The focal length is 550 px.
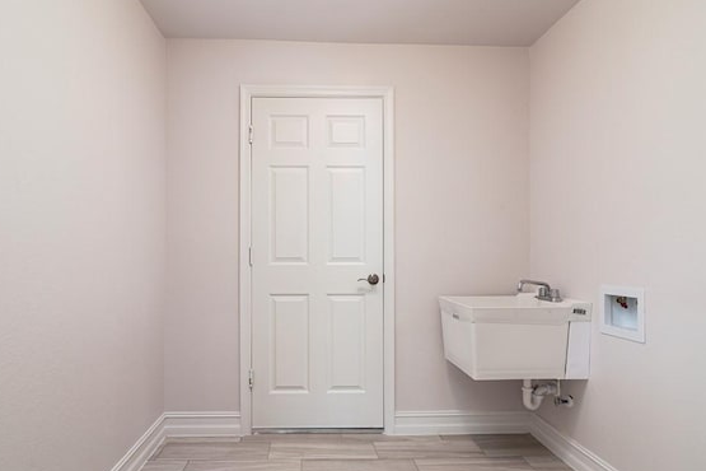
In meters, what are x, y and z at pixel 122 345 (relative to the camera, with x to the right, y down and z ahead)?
(-1.06, 0.51, 2.55)

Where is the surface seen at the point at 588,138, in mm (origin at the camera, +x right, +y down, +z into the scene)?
(1177, -486, 2714)

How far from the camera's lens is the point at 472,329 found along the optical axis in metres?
2.66

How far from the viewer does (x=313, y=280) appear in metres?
3.35

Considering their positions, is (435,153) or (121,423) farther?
(435,153)

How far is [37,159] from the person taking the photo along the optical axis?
179 centimetres

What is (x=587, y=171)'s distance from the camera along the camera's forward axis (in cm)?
271

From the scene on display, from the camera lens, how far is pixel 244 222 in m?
3.32

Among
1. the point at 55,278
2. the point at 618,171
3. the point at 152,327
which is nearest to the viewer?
the point at 55,278

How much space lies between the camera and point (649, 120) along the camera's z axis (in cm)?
222

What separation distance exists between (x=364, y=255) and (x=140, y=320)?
1.32m

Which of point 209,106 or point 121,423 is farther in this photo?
point 209,106

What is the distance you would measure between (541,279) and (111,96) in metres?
2.48

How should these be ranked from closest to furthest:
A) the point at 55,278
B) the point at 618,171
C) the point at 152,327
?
1. the point at 55,278
2. the point at 618,171
3. the point at 152,327

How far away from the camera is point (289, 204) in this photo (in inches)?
132

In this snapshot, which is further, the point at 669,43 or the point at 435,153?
the point at 435,153

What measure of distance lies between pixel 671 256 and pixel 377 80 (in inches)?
78.7

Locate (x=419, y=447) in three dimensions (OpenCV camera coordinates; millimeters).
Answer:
(377, 1207, 3075)

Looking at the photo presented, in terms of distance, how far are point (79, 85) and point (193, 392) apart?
191cm

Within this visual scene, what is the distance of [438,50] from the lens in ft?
11.2

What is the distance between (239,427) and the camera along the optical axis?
328cm

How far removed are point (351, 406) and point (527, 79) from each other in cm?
232

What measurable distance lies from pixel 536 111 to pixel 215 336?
2391 millimetres
